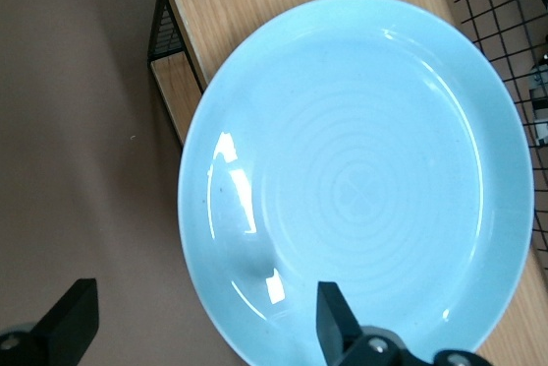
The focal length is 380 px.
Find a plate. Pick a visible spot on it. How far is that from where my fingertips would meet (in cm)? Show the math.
Where the fingertips would meet: at (211, 291), depth: about 16.4 cm
Plate: at (356, 186), depth: about 18.3 cm
Ahead = object depth - fingertip depth = 18.3 - 16.4 = 1.9 cm
Right of the fingertips: about 6.9 cm
Down from the fingertips: about -4.4 cm
Total distance = sqrt(ahead^2 + right^2 + down^2) = sqrt(1.9^2 + 6.9^2 + (-4.4)^2) = 8.4 cm
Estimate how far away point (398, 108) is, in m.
0.189
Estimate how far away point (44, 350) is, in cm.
11.1
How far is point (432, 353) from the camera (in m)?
0.182
